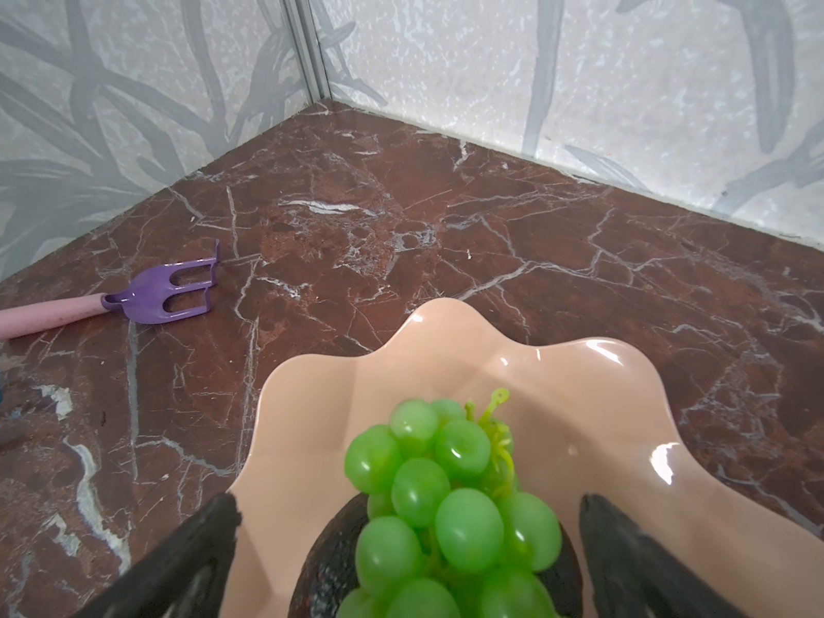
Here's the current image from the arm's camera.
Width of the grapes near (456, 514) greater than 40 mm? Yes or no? no
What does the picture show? A bunch of green grapes sits over a wavy-edged dish between dark gripper fingers, with a small toy-like fork lying on a veined marble-look surface.
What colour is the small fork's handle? The handle is pink.
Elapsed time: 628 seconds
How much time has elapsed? 628 seconds
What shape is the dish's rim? The dish has a wavy, scalloped rim.
